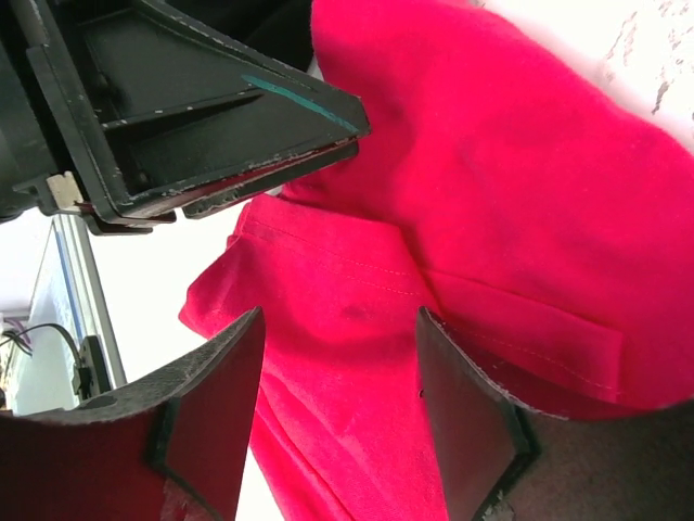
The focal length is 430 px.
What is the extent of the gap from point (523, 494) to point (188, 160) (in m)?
0.122

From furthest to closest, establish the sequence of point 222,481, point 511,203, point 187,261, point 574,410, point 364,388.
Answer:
point 187,261, point 364,388, point 511,203, point 222,481, point 574,410

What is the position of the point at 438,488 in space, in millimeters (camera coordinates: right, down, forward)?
(30, 74, 137)

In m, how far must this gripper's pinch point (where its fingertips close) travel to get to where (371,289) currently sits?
0.017

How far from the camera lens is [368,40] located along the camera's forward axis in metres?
0.152

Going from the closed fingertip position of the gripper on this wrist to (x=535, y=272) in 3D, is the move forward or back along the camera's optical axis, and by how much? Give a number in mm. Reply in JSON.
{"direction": "back", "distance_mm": 26}

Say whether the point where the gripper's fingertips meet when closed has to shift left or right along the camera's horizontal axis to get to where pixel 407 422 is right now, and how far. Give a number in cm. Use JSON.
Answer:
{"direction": "right", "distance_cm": 2.3}

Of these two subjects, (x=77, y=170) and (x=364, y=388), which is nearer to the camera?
(x=77, y=170)

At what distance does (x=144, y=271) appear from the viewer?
0.351m

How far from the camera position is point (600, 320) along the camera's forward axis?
113 millimetres

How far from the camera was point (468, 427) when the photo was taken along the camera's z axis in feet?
0.296

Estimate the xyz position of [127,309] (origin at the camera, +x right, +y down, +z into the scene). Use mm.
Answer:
(-196, 44, 380)

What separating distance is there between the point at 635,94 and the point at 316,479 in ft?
0.567

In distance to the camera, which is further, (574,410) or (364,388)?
(364,388)

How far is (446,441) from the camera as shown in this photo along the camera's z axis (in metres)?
0.111

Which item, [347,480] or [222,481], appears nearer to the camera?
[222,481]

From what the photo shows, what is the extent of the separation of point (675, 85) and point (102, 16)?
161mm

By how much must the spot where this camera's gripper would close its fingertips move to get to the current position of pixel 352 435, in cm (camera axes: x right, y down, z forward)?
(0.5, 4.3, 0.7)

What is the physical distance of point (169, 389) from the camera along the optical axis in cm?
8.2

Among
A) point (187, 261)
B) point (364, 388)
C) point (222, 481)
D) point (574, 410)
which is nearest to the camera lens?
point (574, 410)

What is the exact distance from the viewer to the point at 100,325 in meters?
0.435

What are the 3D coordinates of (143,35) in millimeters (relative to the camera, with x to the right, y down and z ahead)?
(-61, -69, 127)

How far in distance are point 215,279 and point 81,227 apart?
37.1cm

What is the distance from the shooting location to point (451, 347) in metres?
0.106

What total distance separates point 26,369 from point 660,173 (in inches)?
33.04

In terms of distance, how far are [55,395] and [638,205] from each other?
2.177 feet

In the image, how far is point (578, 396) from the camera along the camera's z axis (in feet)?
0.249
